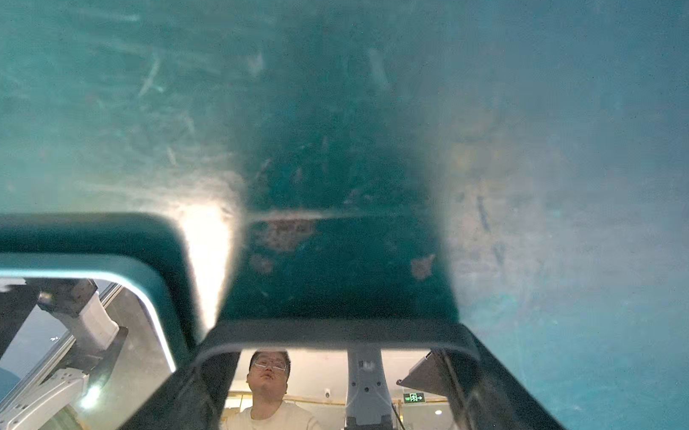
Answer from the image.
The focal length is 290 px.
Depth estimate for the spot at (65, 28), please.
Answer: Approximately 5.4 centimeters.
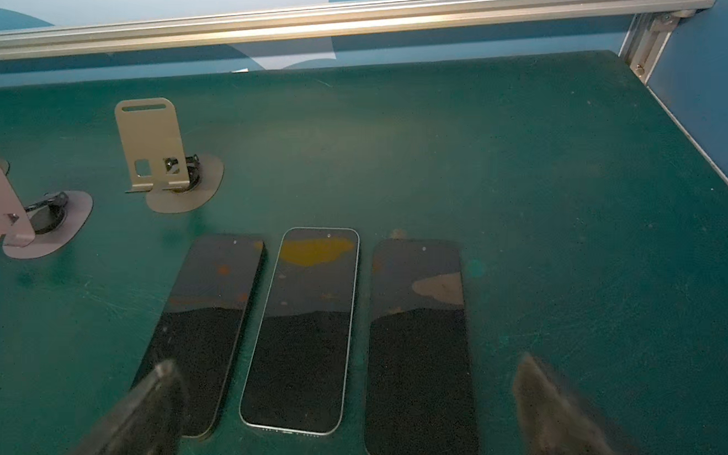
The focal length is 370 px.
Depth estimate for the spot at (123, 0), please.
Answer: Approximately 46.5 centimeters.
